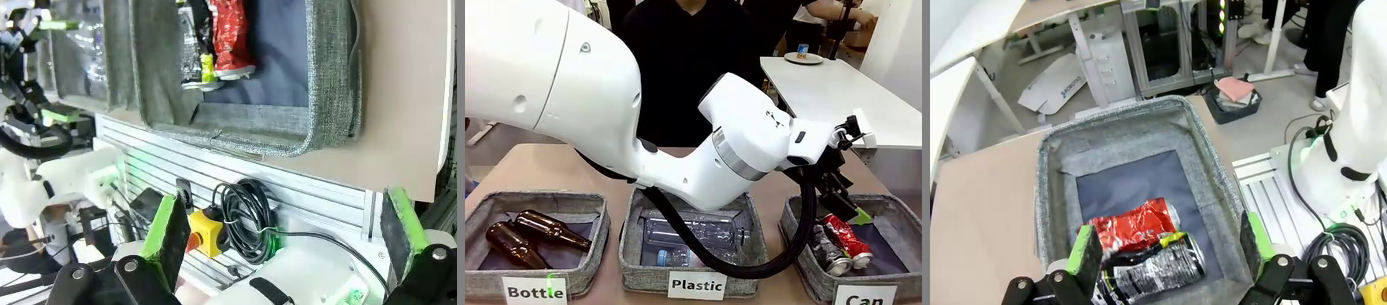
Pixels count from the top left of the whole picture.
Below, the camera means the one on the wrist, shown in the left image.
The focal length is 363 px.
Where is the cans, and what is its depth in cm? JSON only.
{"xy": [228, 16], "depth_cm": 38.8}
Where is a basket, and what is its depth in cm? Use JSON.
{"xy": [332, 28], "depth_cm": 28.4}
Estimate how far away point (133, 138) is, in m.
0.967
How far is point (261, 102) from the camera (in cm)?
41.8
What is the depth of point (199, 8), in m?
0.412
